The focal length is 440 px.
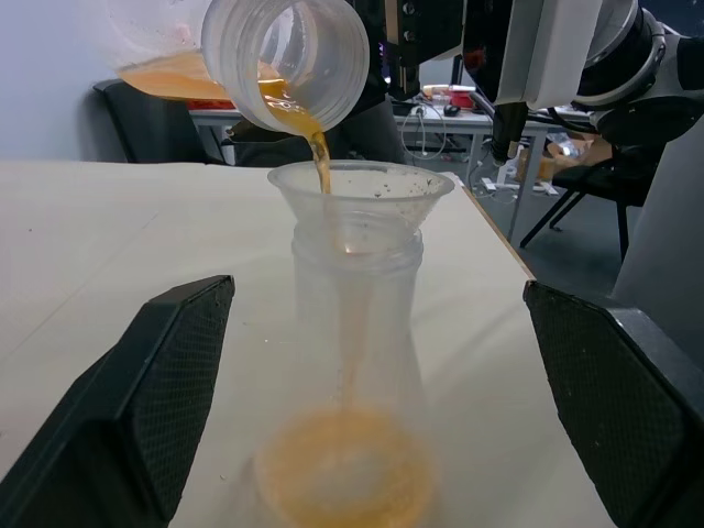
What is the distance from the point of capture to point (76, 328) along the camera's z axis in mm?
296

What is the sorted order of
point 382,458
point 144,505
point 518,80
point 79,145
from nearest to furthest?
point 144,505 < point 518,80 < point 382,458 < point 79,145

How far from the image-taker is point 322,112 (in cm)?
16.7

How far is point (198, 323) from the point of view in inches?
3.09

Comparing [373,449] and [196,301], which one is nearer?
[196,301]

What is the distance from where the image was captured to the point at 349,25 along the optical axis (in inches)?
6.14

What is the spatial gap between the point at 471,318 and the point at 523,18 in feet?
0.761

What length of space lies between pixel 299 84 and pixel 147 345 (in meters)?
0.133

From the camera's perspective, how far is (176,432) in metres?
0.068

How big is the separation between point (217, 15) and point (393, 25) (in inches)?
2.55

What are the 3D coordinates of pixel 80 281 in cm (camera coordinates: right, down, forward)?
(-22.1, 1.2, 35.1)

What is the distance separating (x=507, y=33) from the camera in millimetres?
126

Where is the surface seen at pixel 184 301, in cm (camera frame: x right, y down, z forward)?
(-2.9, 0.6, 7.6)

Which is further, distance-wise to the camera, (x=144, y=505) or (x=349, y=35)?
(x=349, y=35)

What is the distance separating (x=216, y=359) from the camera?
0.089 m

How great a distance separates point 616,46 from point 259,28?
0.208 metres

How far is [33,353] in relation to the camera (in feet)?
0.890
